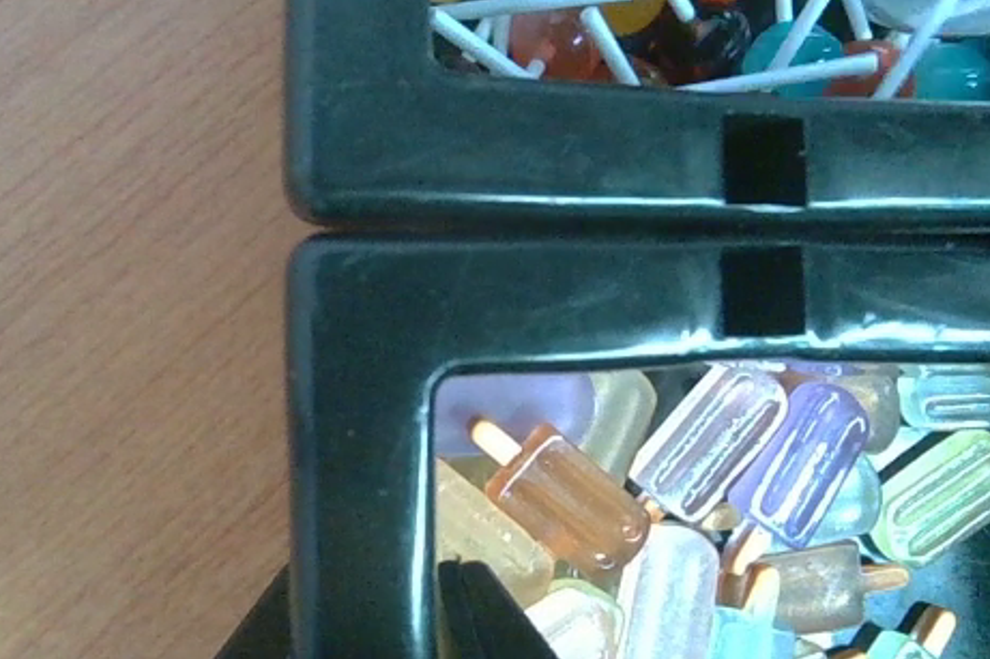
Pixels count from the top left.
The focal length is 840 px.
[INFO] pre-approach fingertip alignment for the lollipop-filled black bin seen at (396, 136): 0.0 cm right / 5.7 cm up
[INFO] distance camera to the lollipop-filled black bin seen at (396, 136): 6.1 cm
